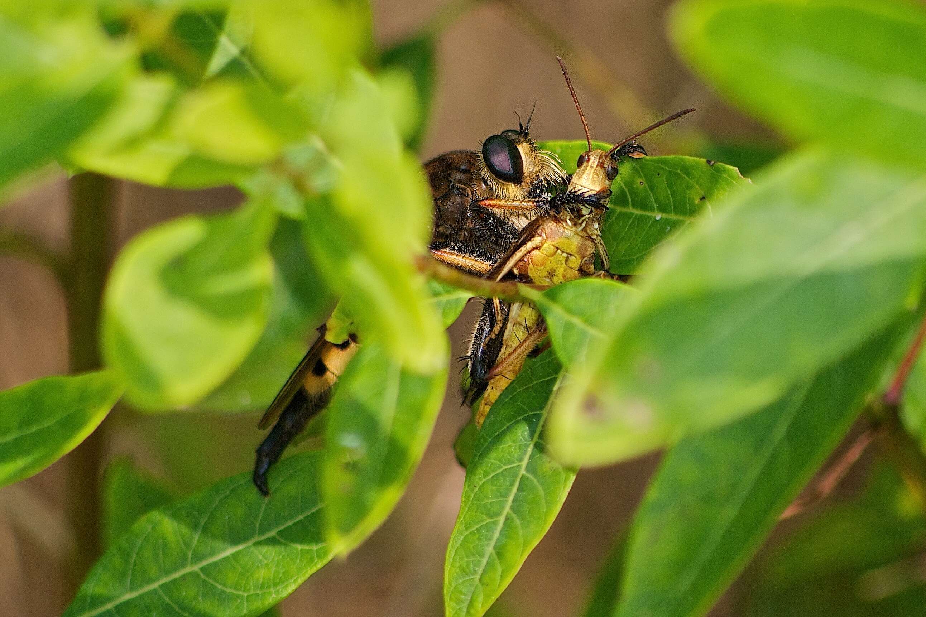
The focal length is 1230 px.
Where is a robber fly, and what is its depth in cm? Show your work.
Pixel: (448, 245)
Edges: (254, 481), (537, 148)
Apparent size = sqrt((537 - 254)^2 + (481 - 148)^2) = 437 px
Actual size: about 3.2 cm
Depth = focal length * actual size / apparent size = 1230 * 3.2 / 437 = 9.0 cm
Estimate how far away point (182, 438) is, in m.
0.117
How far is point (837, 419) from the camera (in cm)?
5.5
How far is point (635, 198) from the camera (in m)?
0.073
